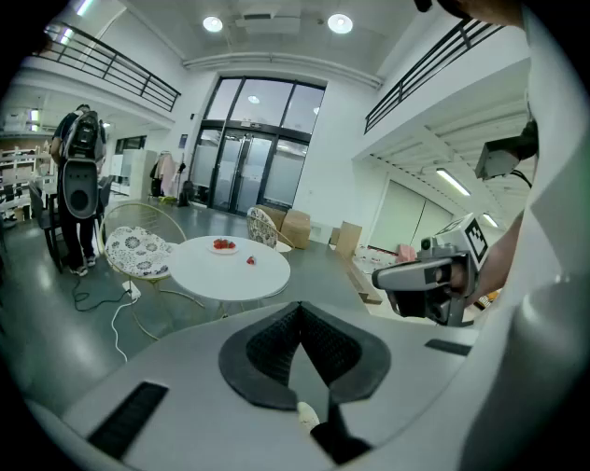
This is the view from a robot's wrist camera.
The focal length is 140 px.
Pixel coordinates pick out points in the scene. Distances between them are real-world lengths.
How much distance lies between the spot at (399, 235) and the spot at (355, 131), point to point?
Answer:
That's roughly 131.3 inches.
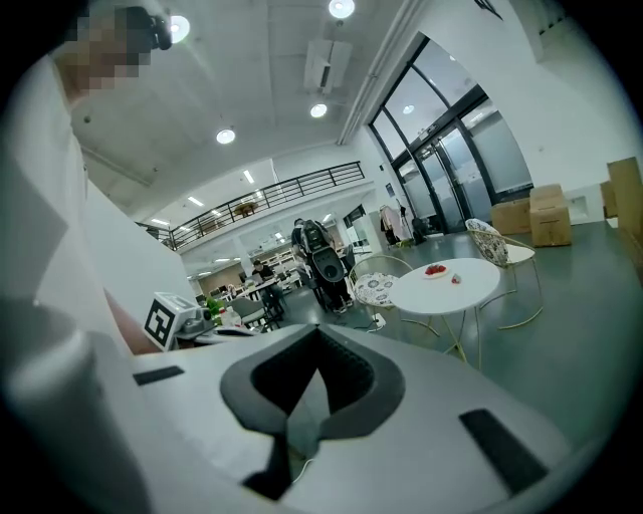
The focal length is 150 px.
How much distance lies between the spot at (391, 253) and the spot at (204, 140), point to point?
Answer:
That's roughly 265.8 inches.
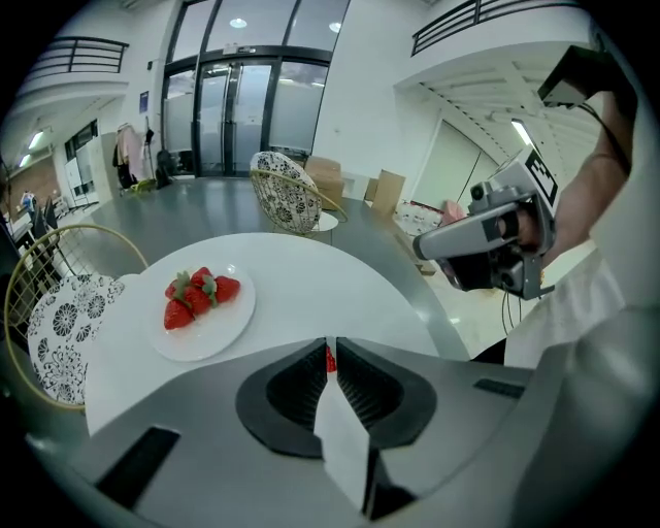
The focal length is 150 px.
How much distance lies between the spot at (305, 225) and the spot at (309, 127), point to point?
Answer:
That's roughly 115.7 inches.
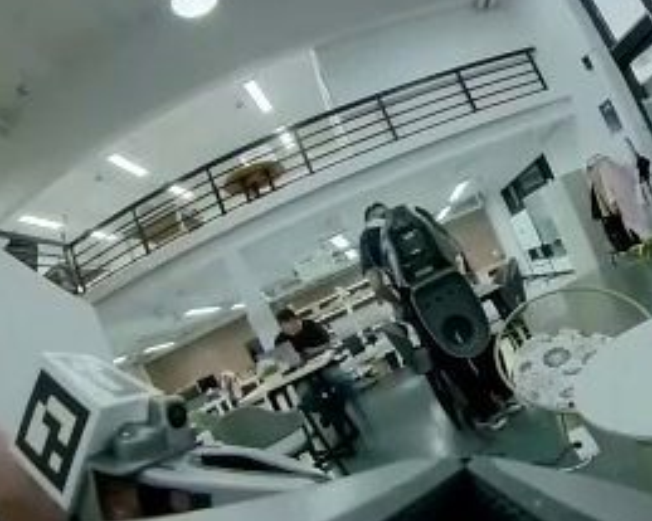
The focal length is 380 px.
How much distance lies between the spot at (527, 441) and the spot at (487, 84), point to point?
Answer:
That's roughly 195.3 inches.
